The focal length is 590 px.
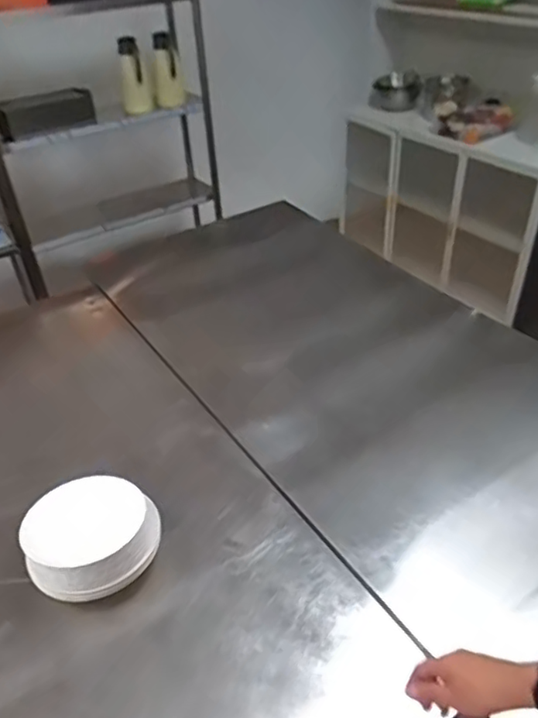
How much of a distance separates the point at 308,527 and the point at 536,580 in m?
0.402

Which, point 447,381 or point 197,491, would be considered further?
point 447,381

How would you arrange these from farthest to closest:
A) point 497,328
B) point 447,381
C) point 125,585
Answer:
point 447,381
point 497,328
point 125,585

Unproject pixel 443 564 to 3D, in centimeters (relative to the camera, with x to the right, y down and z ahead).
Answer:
(29.8, 34.9, 98.9)

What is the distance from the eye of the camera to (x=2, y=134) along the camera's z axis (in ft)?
7.937

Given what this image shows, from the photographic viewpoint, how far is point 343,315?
2.021m

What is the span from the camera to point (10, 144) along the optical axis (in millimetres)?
2456

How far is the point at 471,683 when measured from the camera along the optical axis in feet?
2.067

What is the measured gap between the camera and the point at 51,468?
1241 mm

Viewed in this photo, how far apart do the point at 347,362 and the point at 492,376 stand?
0.523 metres

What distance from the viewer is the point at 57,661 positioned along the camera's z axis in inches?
34.03

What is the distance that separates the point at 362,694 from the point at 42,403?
880 millimetres

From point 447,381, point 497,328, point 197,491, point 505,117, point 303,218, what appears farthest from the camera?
point 505,117

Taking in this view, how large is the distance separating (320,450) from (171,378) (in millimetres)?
446

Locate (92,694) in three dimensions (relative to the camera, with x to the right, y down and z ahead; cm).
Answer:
(-25.5, 48.4, 83.3)

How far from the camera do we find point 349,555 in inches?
39.56

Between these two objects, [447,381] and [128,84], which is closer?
[447,381]

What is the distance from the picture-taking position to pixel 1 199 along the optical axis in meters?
2.621

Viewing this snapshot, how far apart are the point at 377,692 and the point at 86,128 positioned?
2430 millimetres

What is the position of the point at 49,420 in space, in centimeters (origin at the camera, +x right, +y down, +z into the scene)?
(-48.0, 13.6, 128.8)

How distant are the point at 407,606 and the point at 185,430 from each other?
562mm

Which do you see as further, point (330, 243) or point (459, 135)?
point (459, 135)

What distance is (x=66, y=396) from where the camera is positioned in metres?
1.302
